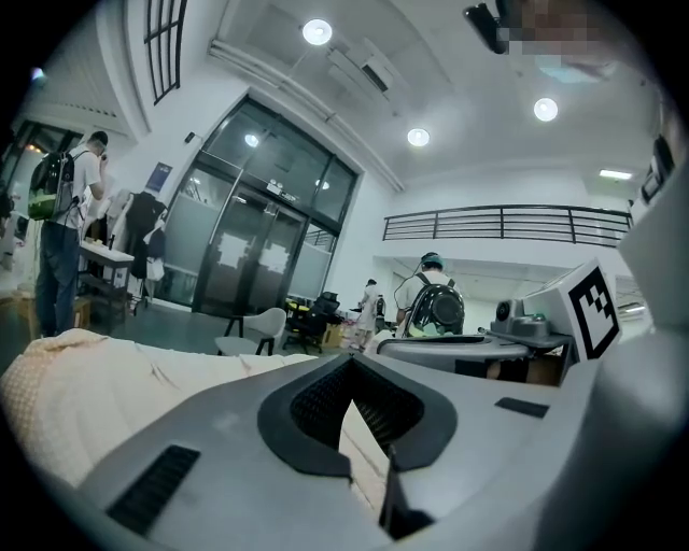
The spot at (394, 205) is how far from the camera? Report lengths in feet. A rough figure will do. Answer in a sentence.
It's about 15 ft away.

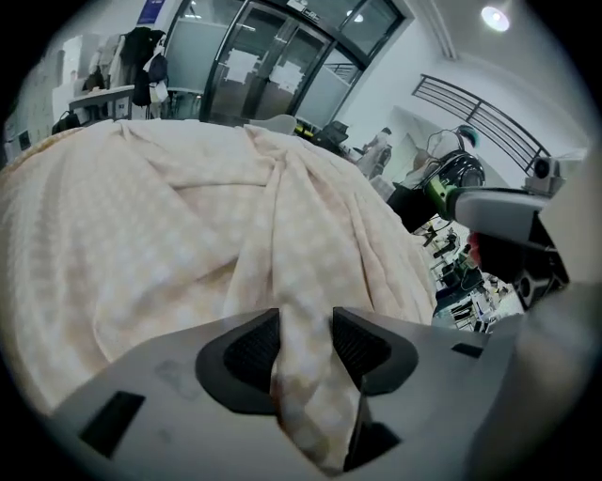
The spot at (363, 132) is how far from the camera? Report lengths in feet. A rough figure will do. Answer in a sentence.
It's about 9 ft away.

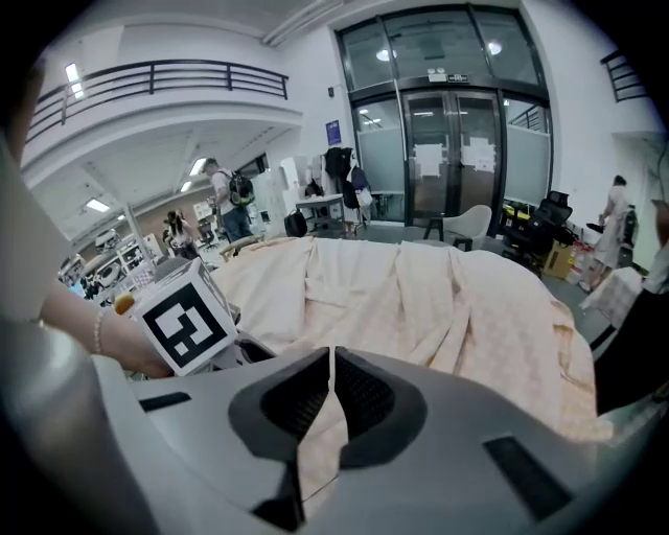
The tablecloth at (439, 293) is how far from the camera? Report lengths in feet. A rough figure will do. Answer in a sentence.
It's about 1 ft away.

